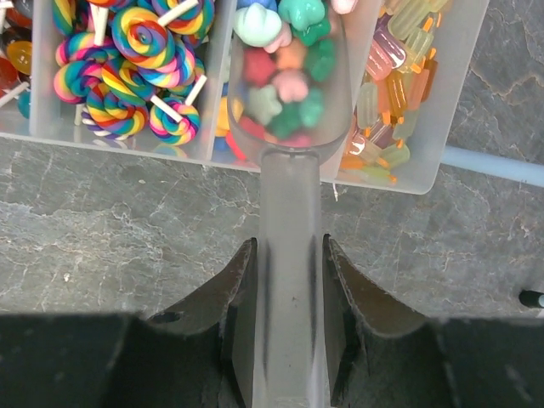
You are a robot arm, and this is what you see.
Estimate the distance that separates the divided tray at [413, 183] and the candies at [258, 25]. Answer in cm.
13.7 cm

Estimate the distance that separates the translucent scoop at [286, 196] and the surface at [32, 190]. Answer in cm.
15.1 cm

Estimate the distance that separates the surface at [362, 387] and the surface at [93, 28]. Answer in cm.
17.8 cm

Estimate the distance that separates the surface at [310, 41] and the surface at [424, 52]. Answer in cm.
9.7 cm

